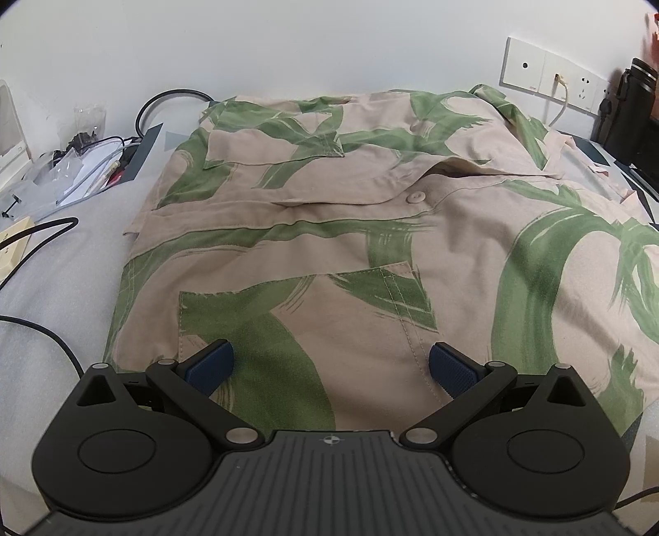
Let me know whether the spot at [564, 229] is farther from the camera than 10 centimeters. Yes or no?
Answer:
Yes
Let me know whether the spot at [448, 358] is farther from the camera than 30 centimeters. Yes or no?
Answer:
No
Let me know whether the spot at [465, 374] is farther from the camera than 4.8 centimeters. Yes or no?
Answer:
Yes
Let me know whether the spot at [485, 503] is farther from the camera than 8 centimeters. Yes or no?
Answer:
No
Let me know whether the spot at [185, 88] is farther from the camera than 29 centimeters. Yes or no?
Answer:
Yes
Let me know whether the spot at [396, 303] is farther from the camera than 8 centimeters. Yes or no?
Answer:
Yes
